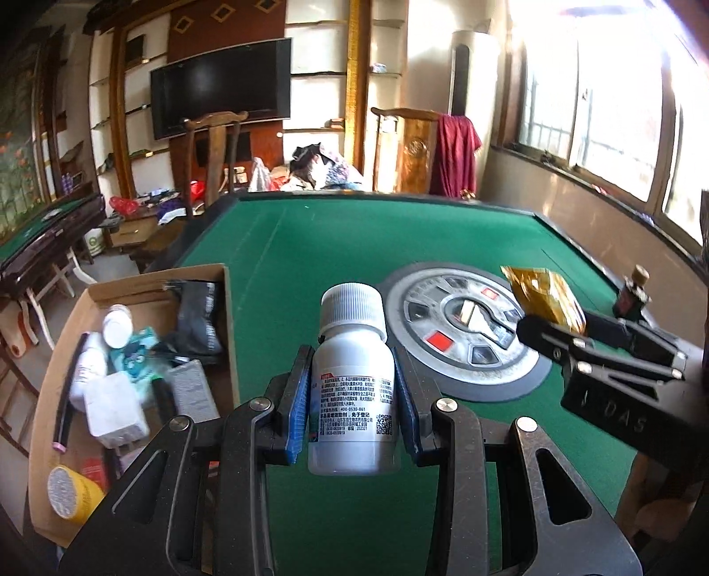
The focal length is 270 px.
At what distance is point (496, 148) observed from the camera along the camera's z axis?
1.684 m

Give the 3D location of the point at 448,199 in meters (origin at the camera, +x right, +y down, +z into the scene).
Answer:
(0.248, -0.232, 0.643)

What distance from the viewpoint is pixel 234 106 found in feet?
5.279

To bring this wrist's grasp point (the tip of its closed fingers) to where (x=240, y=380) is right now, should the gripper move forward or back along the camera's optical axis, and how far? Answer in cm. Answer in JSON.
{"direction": "forward", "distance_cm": 8.8}

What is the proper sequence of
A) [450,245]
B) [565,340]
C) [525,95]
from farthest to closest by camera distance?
[525,95] → [450,245] → [565,340]

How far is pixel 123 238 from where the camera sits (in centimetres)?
180.9

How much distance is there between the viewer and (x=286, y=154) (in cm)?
200.8

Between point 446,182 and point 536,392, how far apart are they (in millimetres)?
1153

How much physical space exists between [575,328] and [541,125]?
85.83 inches

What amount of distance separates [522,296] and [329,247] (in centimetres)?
31.8

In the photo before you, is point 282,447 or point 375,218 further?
point 375,218

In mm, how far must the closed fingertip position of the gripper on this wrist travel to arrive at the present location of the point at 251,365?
141

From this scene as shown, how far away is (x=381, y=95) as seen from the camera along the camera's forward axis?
1722 mm

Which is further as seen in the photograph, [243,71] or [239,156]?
[239,156]

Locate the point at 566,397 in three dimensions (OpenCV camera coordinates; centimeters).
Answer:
(8.9, 4.4, 8.0)

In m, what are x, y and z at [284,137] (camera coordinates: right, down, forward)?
(-0.544, -1.233, 1.926)

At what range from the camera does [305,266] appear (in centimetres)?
37.0

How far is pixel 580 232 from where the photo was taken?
1.104 meters

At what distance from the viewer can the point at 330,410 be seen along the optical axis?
0.281ft

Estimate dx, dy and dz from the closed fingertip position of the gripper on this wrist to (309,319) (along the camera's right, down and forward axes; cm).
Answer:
(-4.4, -0.4, 15.6)

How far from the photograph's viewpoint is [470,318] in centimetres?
29.2

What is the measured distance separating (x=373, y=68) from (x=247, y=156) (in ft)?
4.033

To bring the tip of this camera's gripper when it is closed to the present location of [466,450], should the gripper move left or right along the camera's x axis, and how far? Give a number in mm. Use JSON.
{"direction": "right", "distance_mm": 30}

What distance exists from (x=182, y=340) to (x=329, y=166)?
5.752 ft

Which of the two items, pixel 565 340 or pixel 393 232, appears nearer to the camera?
pixel 565 340

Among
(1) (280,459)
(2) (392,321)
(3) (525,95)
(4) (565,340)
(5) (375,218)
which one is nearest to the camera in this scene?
(1) (280,459)

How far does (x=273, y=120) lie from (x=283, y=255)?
1.922 metres
